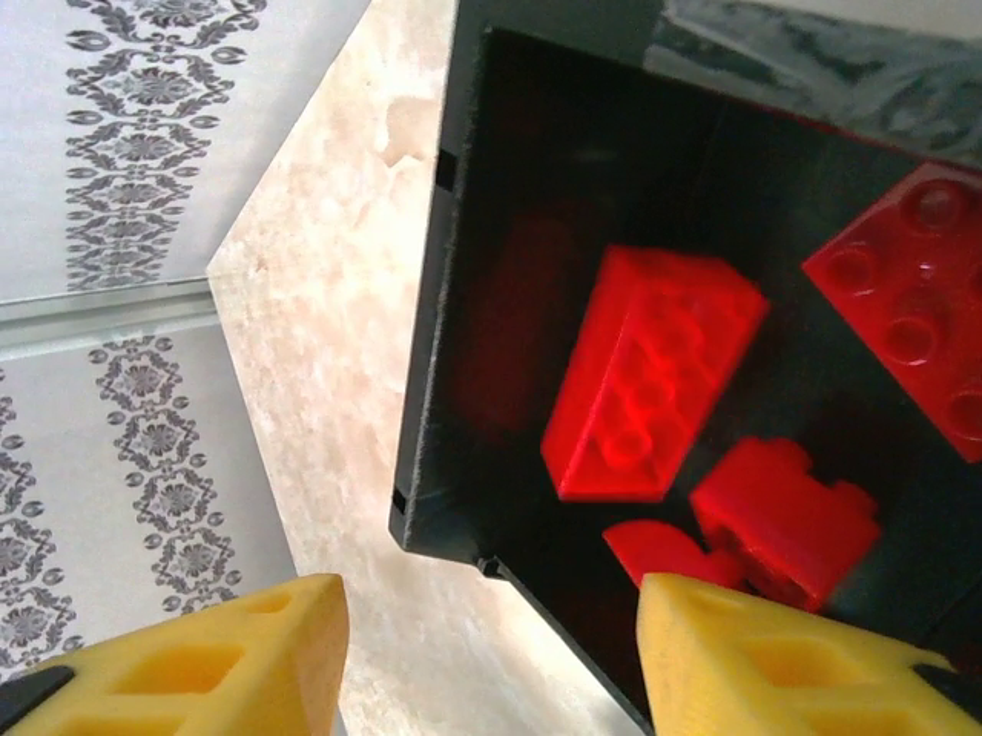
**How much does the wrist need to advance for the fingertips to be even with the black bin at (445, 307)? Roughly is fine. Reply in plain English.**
5 cm in the pointing direction.

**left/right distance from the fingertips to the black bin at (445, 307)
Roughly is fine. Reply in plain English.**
Around 1 cm left.

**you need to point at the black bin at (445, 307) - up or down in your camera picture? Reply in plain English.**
Go up.

